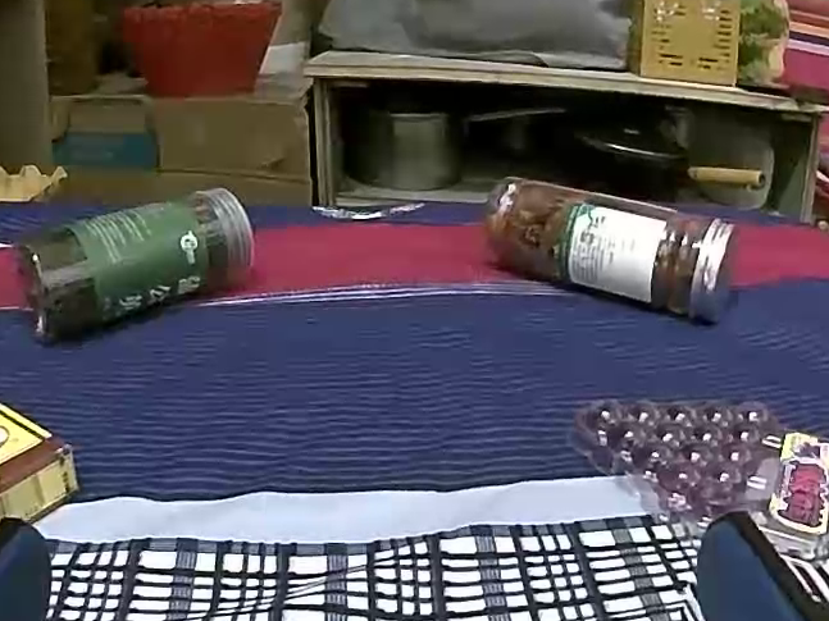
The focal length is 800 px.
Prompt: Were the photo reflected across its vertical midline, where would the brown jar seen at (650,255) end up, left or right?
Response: left

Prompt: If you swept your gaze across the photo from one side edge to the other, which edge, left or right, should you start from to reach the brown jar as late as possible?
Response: left

